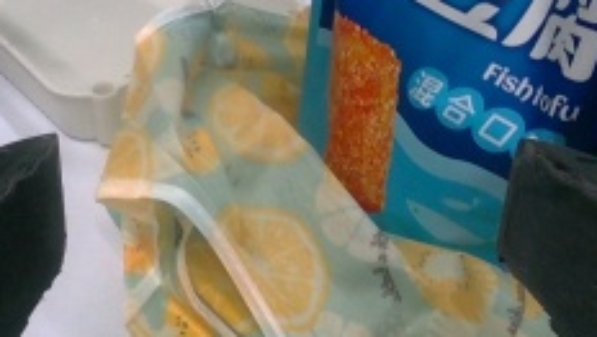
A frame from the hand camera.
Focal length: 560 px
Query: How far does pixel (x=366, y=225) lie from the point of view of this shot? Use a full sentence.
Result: The distance between the lens and pixel (x=366, y=225) is 20.8 centimetres.
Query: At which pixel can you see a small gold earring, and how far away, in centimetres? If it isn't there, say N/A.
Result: N/A
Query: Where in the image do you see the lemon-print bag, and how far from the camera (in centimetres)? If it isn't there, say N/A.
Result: (x=286, y=297), 20.4 centimetres
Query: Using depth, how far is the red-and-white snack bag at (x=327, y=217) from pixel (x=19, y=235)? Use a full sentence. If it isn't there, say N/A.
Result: N/A
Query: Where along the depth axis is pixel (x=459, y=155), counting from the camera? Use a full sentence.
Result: The camera sees pixel (x=459, y=155) at a depth of 21.0 centimetres.
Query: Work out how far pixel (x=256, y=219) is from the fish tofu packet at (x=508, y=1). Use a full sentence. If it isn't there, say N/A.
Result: Between pixel (x=256, y=219) and the fish tofu packet at (x=508, y=1), the distance is 11.7 centimetres.
